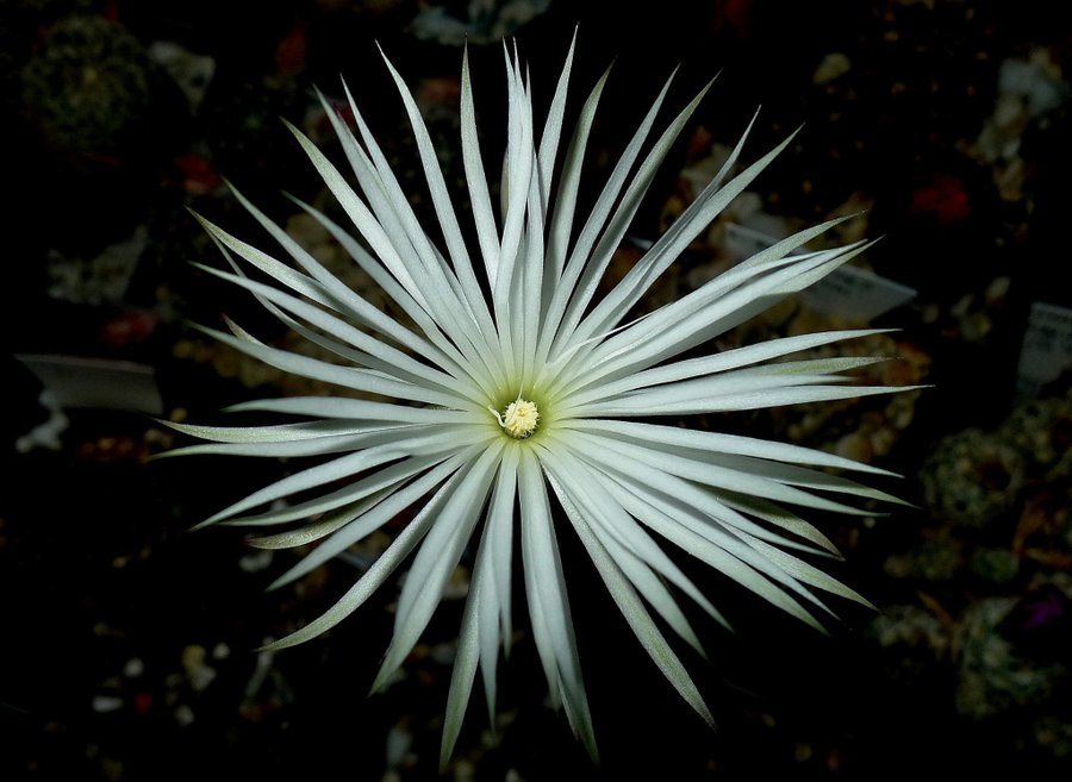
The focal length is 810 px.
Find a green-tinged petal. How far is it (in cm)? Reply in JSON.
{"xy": [549, 599], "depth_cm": 6.9}
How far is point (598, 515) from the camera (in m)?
0.08
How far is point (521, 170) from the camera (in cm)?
7.5
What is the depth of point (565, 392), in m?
0.09
